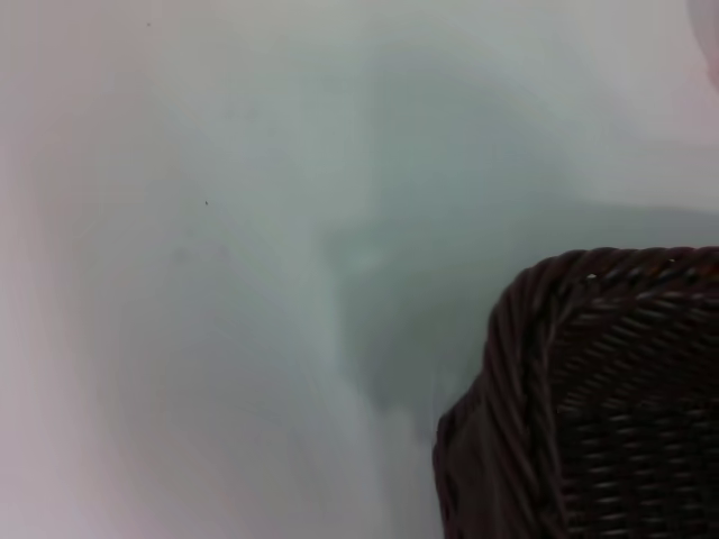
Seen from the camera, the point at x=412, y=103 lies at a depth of 0.334 m.
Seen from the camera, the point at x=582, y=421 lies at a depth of 0.323 m.
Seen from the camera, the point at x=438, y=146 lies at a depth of 0.334 m.
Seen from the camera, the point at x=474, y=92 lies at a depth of 0.346 m.
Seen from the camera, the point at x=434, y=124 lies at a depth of 0.335 m.
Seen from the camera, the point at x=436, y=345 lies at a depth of 0.312 m.
